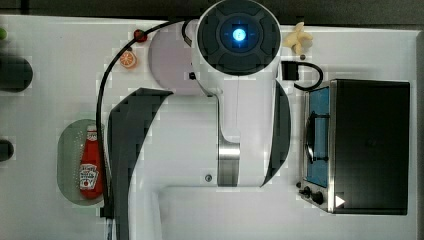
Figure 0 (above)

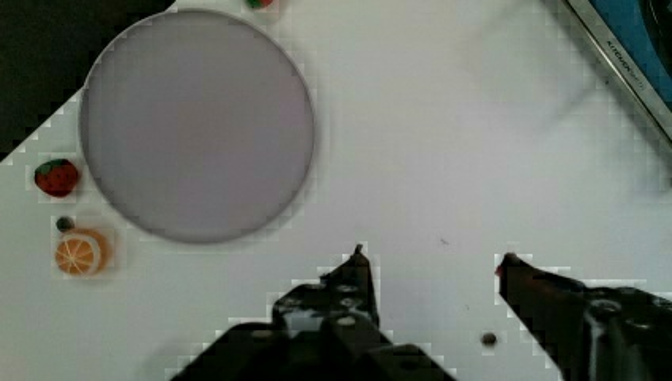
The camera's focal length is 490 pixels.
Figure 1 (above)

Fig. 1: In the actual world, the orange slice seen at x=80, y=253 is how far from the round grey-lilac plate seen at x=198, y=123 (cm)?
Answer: around 18.5 cm
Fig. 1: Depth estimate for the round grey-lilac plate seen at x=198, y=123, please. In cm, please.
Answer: around 50.2 cm
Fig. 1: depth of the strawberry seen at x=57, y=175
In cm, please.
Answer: around 50.8 cm
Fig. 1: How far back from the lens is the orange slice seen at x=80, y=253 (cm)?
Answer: around 51.2 cm
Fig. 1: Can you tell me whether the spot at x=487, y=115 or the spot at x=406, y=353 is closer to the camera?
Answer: the spot at x=406, y=353
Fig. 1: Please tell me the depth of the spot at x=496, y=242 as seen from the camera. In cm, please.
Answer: around 52.1 cm
